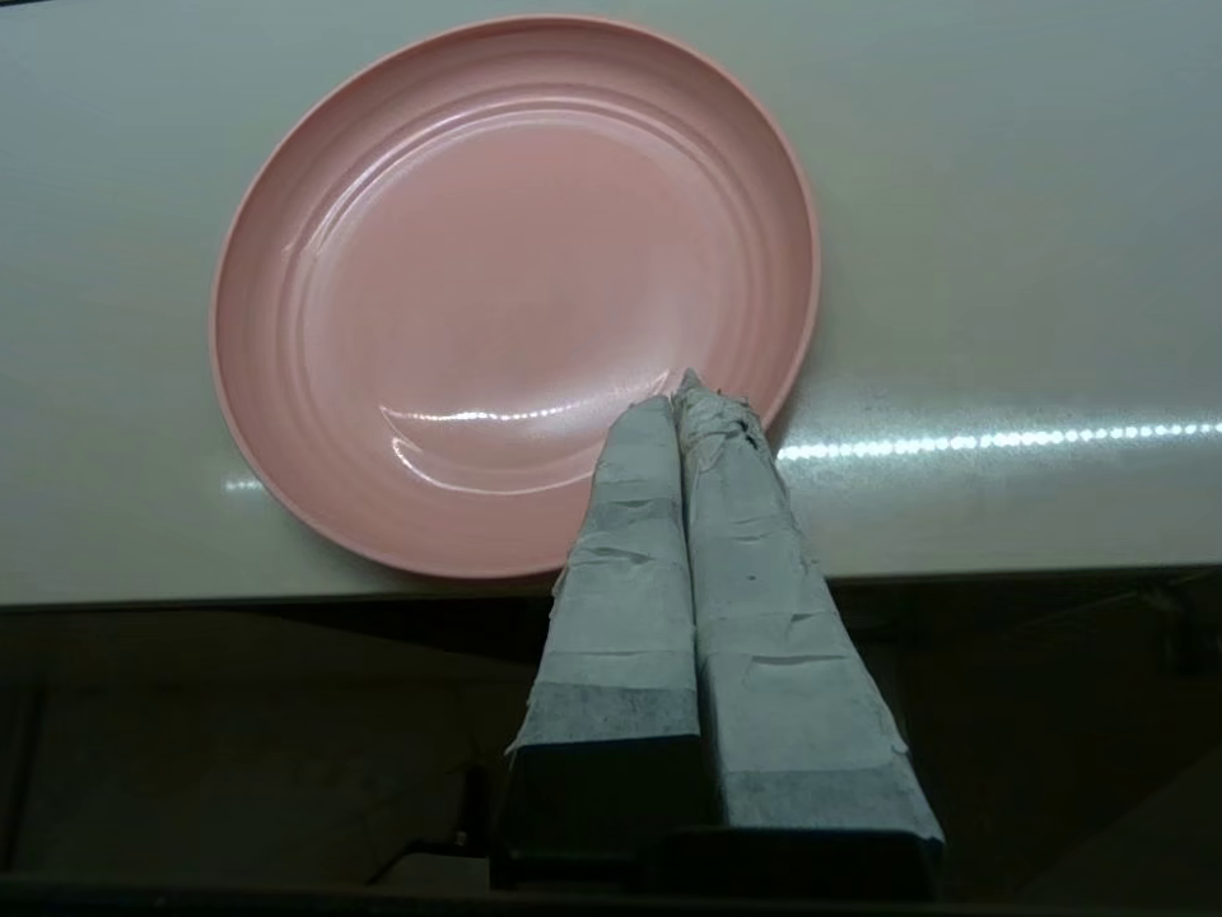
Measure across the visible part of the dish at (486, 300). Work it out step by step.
Actual size ≈ 19.5 cm
Edges: (246, 459), (769, 115)
Size in the image = √((769 − 246)² + (459 − 115)²) = 626 px
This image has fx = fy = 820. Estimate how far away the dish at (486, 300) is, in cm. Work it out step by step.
Depth = focal length × actual size ÷ size in the image = 820 × 19.5 ÷ 626 = 25.5 cm
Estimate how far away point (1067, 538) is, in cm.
23.2
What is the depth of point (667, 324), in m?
0.267
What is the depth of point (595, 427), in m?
0.260
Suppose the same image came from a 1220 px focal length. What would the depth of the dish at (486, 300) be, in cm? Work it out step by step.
Depth = focal length × actual size ÷ size in the image = 1220 × 19.5 ÷ 626 = 38.0 cm
